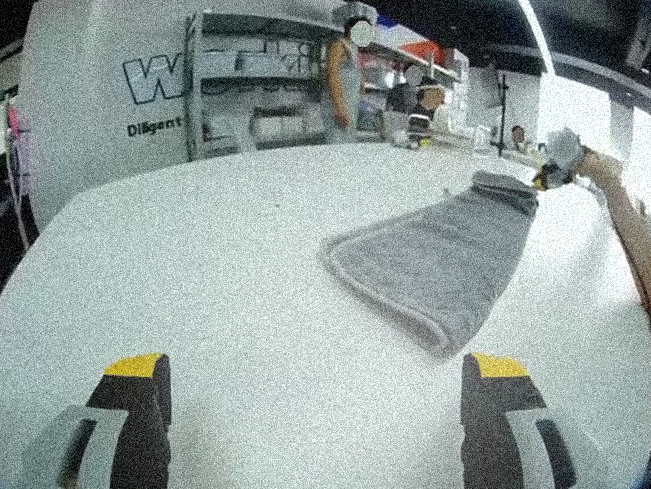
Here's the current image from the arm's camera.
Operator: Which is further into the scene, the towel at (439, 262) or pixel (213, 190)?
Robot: Pixel (213, 190) is farther.
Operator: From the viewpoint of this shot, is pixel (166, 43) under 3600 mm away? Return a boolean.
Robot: true
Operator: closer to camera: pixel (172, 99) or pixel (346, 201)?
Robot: pixel (346, 201)
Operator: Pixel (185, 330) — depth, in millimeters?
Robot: Maybe 168 mm.
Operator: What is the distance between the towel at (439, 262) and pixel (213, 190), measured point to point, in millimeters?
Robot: Roughly 432 mm.
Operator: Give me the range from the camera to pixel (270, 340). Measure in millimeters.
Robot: It's 169 mm away.
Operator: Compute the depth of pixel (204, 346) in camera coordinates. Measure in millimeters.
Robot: That's 157 mm.
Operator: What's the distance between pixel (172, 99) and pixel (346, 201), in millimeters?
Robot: Best guess: 2370 mm.
